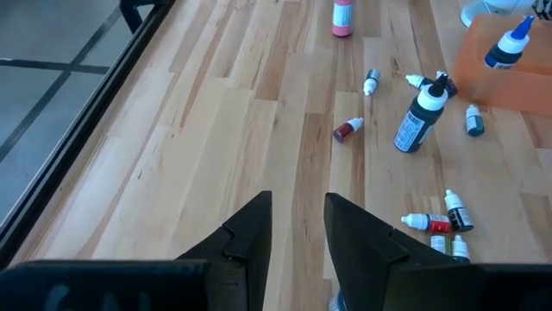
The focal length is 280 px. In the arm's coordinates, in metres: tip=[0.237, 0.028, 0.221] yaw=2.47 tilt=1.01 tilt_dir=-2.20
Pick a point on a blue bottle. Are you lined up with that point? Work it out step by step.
Blue bottle: at (509, 47)
Spot straight below the gripper: (303, 310)
Gap right in the picture ~ 0.266 m
Gap up in the picture ~ 0.264 m
Picture right, in the arm's axes = (cos(yaw), sin(yaw)) = (cos(2.47), sin(2.47)) = (-0.783, 0.622)
Picture up, in the arm's axes = (-sin(yaw), cos(yaw)) = (-0.622, -0.783)
Move = gap right * picture right + gap up * picture up = 0.266 * (-0.783, 0.622) + 0.264 * (-0.622, -0.783) = (-0.372, -0.041) m
Target = tip + move = (0.237, 0.028) + (-0.372, -0.041) = (-0.135, -0.013) m
Length of the move = sqrt((-0.372)**2 + (-0.041)**2) = 0.374 m
Lined up (within 0.02 m)? 0.374 >= 0.02, so no
